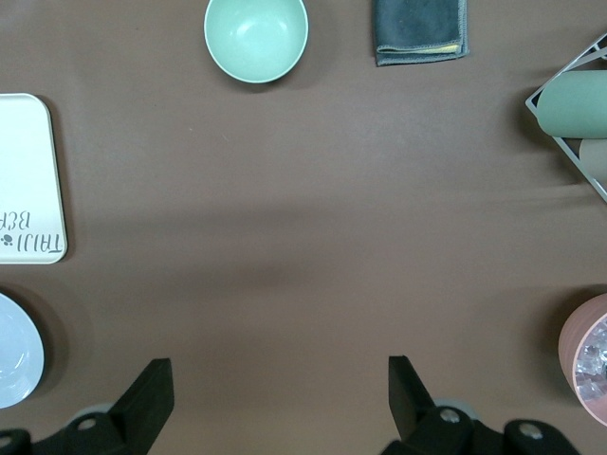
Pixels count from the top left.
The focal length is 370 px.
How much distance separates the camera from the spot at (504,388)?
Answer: 57.5 cm.
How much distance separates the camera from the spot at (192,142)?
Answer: 55.1 cm.
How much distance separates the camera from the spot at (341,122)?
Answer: 52.8 cm.
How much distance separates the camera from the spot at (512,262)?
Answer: 54.2 cm.
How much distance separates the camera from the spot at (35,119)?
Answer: 55.7 cm.
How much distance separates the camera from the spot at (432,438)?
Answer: 9.4 cm.
